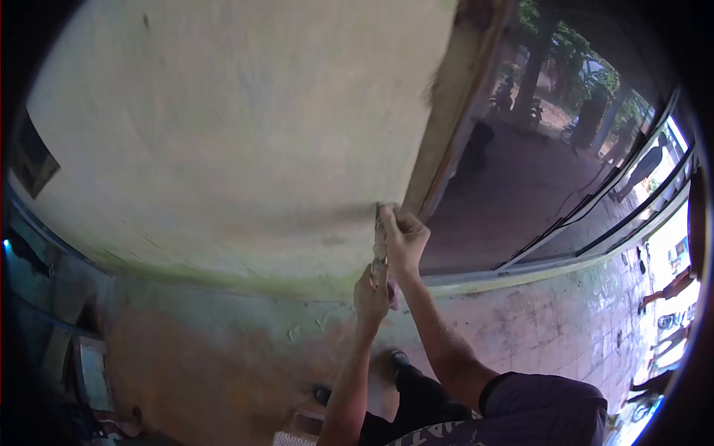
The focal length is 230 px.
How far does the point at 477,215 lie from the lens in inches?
68.52

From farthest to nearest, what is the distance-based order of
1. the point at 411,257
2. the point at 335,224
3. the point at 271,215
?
the point at 335,224 > the point at 271,215 > the point at 411,257

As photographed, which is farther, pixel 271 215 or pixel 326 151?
pixel 271 215

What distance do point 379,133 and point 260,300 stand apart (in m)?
1.33

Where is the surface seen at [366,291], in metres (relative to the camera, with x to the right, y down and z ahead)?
(0.017, 0.127, 0.421)

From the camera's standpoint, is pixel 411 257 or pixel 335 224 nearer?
pixel 411 257

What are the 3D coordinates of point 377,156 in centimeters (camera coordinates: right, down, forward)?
(2.7, -9.1, 29.6)

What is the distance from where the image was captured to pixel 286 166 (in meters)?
0.30

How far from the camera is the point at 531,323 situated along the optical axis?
1.26 m

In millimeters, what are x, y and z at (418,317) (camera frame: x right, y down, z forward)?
(110, 168, 379)

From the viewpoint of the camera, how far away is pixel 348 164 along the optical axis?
1.025 ft

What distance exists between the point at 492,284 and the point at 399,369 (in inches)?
29.61

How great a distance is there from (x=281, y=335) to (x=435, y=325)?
3.854ft

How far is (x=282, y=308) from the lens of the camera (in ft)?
4.25

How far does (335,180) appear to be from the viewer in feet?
1.12

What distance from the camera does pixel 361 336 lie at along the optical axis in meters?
0.39

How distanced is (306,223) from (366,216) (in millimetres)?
123

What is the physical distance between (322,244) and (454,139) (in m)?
0.39

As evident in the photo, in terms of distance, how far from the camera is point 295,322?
4.209 ft

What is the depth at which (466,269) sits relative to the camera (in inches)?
77.76

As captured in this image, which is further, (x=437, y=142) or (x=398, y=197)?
(x=398, y=197)

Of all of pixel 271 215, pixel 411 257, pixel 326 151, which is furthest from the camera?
pixel 271 215

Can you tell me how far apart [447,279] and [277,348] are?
105.7cm
